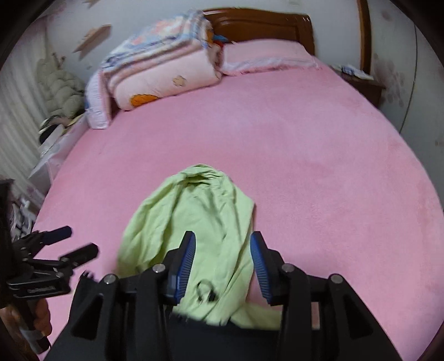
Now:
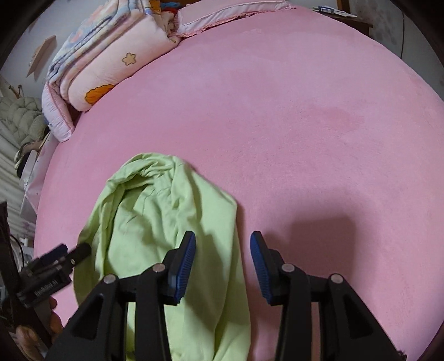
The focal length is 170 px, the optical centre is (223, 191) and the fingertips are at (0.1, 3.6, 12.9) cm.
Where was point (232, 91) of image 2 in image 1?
[259, 139]
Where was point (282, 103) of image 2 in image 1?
[288, 154]
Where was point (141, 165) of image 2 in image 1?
[203, 170]
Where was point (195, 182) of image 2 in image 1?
[233, 185]
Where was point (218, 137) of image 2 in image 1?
[247, 167]
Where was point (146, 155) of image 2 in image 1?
[204, 165]
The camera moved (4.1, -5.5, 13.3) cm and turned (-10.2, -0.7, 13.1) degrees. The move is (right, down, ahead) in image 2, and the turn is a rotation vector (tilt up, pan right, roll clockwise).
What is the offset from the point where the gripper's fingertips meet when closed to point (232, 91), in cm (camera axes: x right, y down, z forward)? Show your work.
Match in image 1: (259, 139)
Lens distortion: too large to triangulate
Depth by eye ≈ 22.9 cm
Right of the camera ≈ 1.4 cm
Down from the camera ≈ -15.3 cm
Offset = (right, down, depth) - fingertips = (1.4, -15.3, 22.9) - (0.1, 3.6, 12.9) = (1.3, -18.9, 10.0) cm
Would closing now pinch that exact spot? no
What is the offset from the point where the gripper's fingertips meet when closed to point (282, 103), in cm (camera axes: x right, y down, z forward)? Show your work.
Match in image 1: (288, 154)
Lens distortion: too large to triangulate
Depth by eye ≈ 18.7 cm
Right of the camera ≈ 7.6 cm
Down from the camera ≈ -11.3 cm
Offset = (right, down, depth) - fingertips = (7.6, -11.3, 18.7) - (0.1, 3.6, 12.9) = (7.5, -14.9, 5.8) cm
Would closing now pinch that exact spot? no
